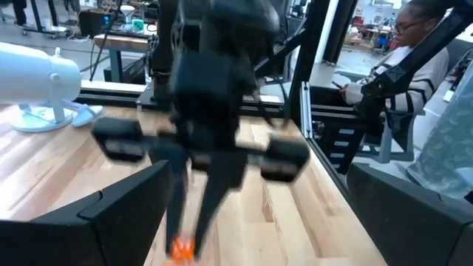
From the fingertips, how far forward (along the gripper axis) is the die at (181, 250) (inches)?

1.9 inches

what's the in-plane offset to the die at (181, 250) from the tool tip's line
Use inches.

2.2 inches left; 3.7 inches down

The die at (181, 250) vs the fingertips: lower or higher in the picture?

lower

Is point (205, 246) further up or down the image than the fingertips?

down

